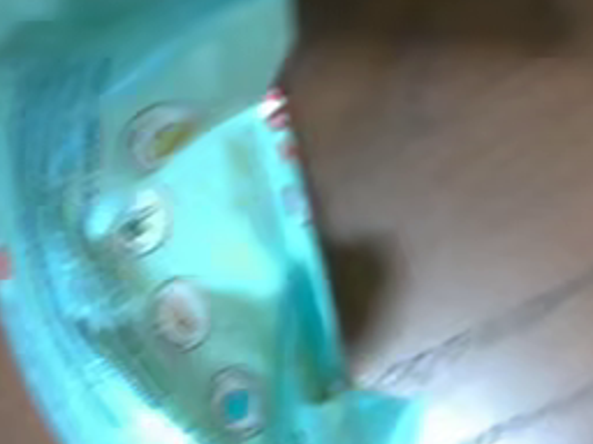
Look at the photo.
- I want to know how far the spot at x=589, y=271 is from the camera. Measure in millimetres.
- roughly 160 millimetres
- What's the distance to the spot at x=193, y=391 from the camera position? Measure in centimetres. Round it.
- roughly 13 centimetres
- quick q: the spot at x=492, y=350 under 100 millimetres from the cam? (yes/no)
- no
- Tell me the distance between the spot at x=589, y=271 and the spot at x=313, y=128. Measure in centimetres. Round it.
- roughly 7 centimetres
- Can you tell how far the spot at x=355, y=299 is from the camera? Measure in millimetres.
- roughly 166 millimetres
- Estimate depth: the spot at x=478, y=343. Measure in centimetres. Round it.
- roughly 17 centimetres
